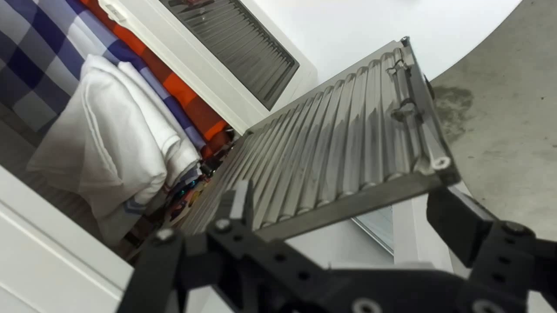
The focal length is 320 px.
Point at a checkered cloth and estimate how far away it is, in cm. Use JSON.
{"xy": [53, 33], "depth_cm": 38.1}
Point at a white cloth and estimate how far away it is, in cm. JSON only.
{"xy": [111, 144], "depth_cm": 35.4}
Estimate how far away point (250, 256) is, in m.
0.094
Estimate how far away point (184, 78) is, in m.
0.360
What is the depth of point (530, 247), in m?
0.109
